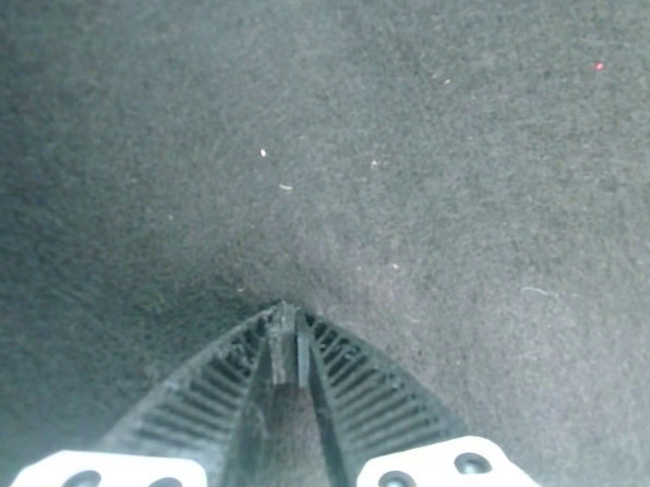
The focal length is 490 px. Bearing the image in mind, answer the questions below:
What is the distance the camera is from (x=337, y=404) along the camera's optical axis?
0.307 feet

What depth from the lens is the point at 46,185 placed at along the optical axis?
0.141 m

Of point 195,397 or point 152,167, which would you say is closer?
point 195,397

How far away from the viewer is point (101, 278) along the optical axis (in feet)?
0.454

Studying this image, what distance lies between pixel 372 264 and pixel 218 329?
0.166 feet

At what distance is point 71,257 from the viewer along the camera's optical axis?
142 mm

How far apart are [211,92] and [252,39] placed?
0.066ft

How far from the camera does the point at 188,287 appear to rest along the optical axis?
5.72 inches

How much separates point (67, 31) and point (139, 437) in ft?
0.383

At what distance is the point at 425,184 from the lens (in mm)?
157

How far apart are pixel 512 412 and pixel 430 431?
0.088 m

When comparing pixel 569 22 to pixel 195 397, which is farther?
pixel 569 22

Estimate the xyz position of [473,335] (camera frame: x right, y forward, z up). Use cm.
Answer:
(4.8, 15.9, -3.0)

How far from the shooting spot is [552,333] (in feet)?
0.532

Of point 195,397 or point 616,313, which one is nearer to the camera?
point 195,397

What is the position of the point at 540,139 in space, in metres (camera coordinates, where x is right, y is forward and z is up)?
(0.072, 0.163, 0.035)

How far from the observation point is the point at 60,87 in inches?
5.54

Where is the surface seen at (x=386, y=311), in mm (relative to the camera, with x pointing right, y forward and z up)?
(19, 155, -21)

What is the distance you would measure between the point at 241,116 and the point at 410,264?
0.069 meters

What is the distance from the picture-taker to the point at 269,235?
0.488ft

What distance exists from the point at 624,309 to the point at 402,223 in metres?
0.082
